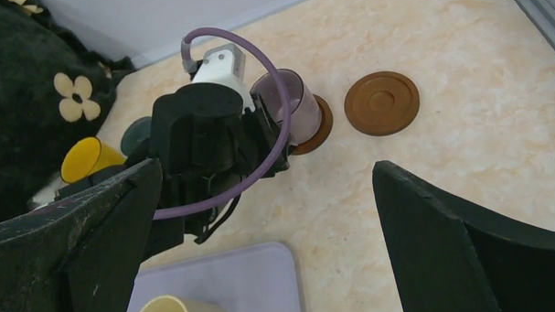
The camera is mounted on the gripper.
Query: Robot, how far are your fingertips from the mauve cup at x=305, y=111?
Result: Around 34.9 centimetres
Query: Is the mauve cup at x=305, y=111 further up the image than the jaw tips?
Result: Yes
